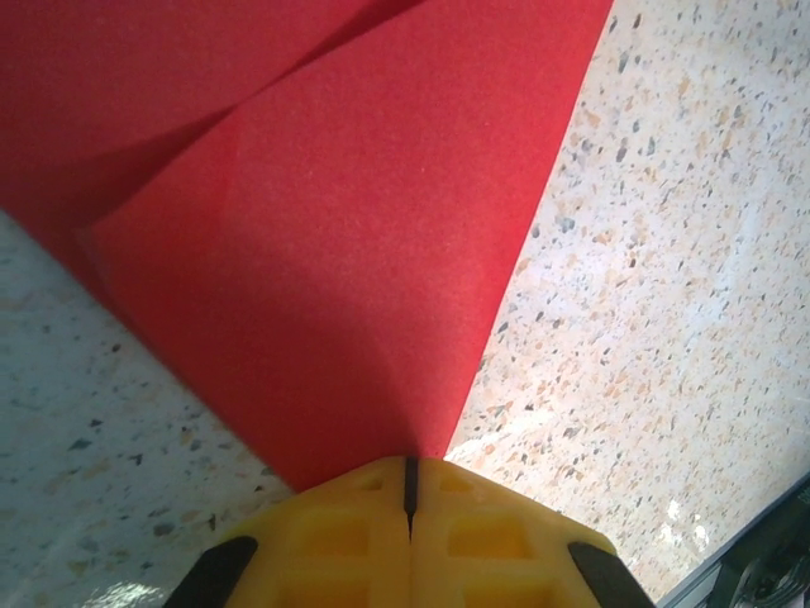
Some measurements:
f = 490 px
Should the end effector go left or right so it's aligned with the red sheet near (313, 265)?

Easy: left.

